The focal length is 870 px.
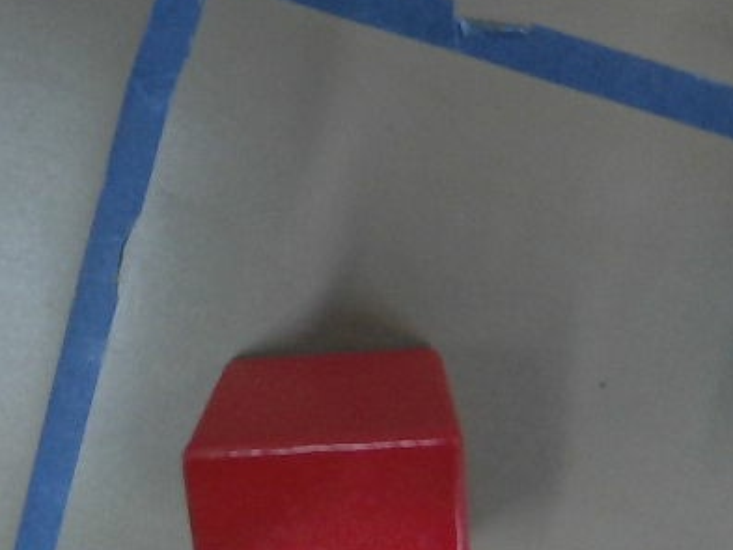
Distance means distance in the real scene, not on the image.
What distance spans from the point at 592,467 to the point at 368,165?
3.38 inches

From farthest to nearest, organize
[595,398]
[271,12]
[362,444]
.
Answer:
[595,398]
[271,12]
[362,444]

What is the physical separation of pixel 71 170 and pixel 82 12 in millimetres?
33

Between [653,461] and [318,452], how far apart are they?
9.0 cm

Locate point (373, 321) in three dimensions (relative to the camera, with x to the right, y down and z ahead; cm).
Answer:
(0.2, 1.0, 19.3)

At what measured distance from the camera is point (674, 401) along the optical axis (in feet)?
0.648

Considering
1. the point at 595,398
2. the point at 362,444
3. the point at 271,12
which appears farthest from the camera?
the point at 595,398

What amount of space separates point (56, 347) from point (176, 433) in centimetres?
3.4

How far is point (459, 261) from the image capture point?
19.0cm

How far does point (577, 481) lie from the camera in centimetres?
20.2

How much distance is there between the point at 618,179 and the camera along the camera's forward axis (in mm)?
186

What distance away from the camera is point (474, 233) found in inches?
7.41

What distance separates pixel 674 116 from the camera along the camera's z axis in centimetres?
18.2

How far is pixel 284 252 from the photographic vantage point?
0.189m

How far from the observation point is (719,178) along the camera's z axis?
7.31 inches

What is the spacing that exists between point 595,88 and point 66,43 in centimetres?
11.0

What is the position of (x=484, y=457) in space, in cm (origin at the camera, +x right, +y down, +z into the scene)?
(2.7, 4.2, 20.1)

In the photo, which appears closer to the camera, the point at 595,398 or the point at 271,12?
the point at 271,12

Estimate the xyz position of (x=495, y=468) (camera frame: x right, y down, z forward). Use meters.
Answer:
(0.029, 0.044, 0.202)

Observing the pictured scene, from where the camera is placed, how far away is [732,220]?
7.40 inches

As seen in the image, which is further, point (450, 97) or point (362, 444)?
point (450, 97)

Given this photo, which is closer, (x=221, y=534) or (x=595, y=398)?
(x=221, y=534)

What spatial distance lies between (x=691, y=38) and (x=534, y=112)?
3.4 centimetres
